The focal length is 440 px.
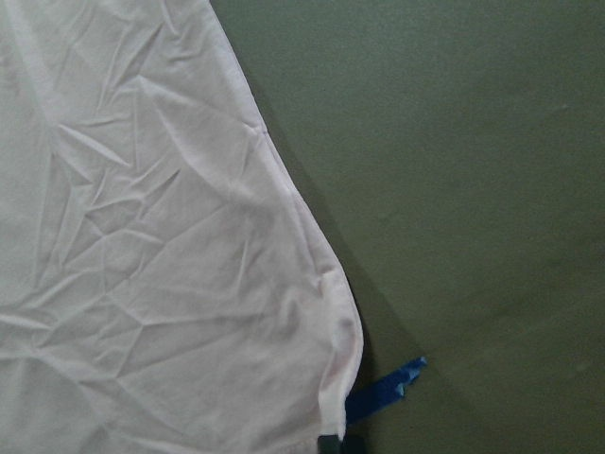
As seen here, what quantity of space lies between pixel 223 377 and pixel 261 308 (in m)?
0.037

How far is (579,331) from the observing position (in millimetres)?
152

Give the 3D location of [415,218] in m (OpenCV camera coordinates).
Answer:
(0.044, -0.003, 0.174)

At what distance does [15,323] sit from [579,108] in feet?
0.956

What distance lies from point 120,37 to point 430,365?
0.720 feet

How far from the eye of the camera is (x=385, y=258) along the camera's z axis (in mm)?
177

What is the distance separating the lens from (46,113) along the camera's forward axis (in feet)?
0.800

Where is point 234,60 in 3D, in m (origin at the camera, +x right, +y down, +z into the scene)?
(-0.032, -0.078, 0.205)

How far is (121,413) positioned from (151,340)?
4.1 centimetres

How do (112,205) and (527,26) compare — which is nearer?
(527,26)

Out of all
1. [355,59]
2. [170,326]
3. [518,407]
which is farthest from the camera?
[170,326]

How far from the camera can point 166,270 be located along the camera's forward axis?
0.698 ft

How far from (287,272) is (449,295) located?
67 mm

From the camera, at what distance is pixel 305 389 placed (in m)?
0.185

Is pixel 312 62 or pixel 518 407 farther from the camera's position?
pixel 312 62

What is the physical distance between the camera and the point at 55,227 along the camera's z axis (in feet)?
0.780

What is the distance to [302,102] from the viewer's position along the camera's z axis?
193 mm

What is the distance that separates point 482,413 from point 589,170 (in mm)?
96

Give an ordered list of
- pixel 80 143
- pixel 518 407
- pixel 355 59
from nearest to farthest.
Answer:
pixel 518 407 → pixel 355 59 → pixel 80 143

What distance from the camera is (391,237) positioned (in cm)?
17.7

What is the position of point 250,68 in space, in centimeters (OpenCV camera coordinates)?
(-2.4, -7.3, 20.3)

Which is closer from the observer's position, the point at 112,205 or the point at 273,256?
the point at 273,256

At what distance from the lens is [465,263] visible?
16.6 centimetres
